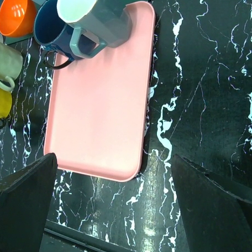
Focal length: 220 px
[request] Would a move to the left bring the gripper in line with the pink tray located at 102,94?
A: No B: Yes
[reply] B
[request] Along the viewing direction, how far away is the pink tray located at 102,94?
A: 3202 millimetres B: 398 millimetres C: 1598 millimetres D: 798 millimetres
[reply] B
